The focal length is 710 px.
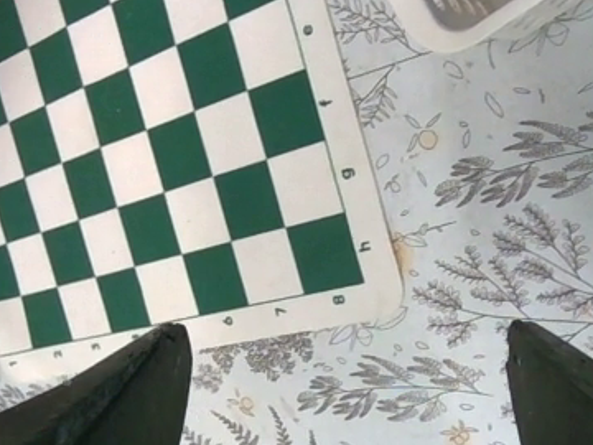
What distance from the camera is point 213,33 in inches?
15.18

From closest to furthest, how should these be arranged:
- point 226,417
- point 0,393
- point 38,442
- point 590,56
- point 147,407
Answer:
point 38,442 < point 147,407 < point 590,56 < point 226,417 < point 0,393

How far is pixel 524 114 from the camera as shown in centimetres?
30.8

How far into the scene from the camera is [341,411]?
0.380m

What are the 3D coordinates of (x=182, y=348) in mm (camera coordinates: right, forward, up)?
(-23, 145, -26)

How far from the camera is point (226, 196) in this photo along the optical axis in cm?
39.7

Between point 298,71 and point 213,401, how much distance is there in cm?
20.0

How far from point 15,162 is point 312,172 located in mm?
223

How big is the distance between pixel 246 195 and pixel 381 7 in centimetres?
12.2

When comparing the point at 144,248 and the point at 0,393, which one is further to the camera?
the point at 0,393

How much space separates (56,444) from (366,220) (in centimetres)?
27.7

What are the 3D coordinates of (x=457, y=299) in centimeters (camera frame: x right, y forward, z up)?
(7.8, 33.7, -3.7)

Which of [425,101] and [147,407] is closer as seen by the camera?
[147,407]

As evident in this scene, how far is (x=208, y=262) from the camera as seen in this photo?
1.349 feet

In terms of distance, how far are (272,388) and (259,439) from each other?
3.5cm

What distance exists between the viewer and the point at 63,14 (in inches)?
17.26

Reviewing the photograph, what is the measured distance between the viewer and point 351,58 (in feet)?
1.139

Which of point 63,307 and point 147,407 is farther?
point 63,307

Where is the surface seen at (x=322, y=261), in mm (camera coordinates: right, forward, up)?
(14, 372, -20)

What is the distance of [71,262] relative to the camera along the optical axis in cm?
46.9

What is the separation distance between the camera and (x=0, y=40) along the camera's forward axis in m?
0.470

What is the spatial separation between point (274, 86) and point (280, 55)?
16 mm

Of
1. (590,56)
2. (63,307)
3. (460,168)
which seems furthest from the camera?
(63,307)
